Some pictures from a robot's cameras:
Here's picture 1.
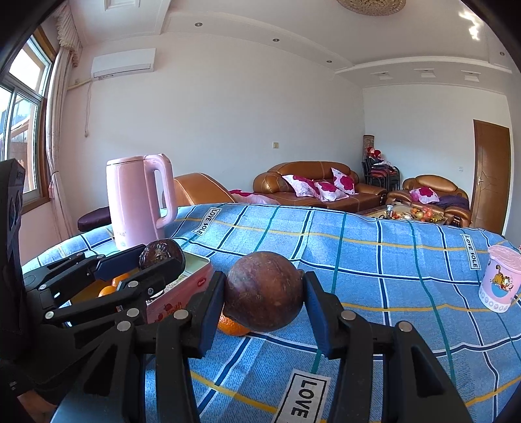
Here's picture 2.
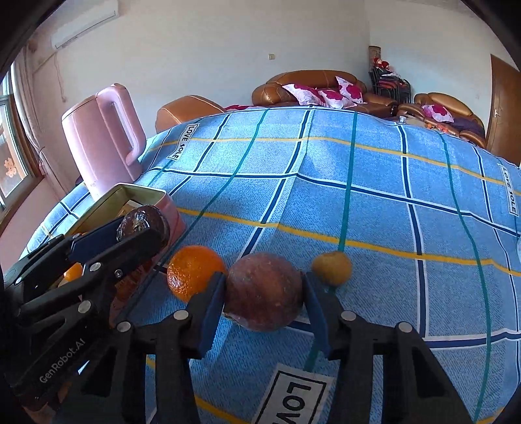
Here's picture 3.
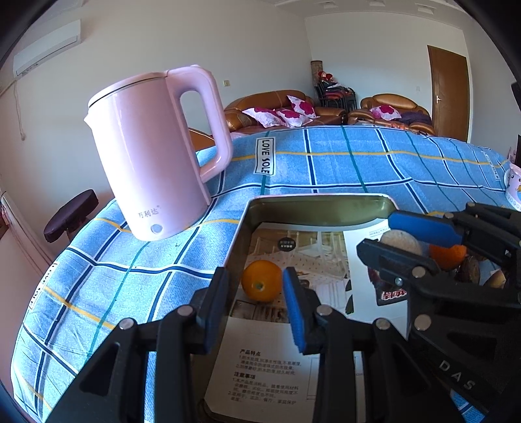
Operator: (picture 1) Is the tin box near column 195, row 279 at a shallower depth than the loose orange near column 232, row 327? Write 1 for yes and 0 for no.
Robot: 0
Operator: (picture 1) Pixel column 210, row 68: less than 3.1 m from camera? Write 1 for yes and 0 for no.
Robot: 1
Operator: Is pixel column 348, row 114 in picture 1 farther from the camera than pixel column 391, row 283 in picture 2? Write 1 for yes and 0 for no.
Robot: 1
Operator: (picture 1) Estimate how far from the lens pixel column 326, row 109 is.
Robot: Around 3.08 m
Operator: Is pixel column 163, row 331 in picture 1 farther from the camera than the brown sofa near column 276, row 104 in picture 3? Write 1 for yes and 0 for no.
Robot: 0
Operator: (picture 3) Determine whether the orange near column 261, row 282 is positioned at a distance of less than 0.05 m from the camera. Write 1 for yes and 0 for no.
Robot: 0
